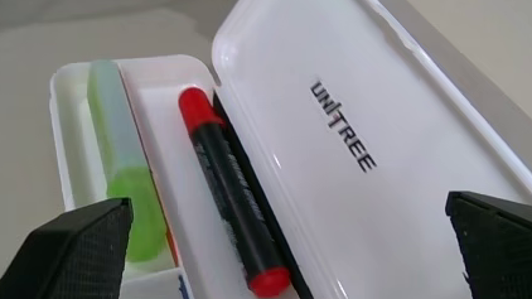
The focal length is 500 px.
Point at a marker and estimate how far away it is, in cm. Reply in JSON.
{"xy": [265, 271], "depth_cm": 21.4}
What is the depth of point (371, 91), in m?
0.220
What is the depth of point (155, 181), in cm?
25.0
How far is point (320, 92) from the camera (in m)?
0.242
